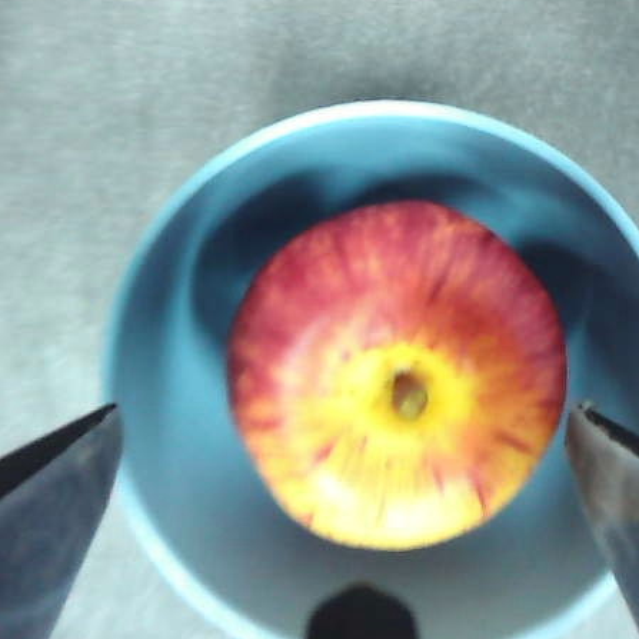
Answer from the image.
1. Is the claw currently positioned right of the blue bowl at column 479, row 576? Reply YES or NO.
NO.
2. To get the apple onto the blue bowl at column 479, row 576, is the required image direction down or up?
Down.
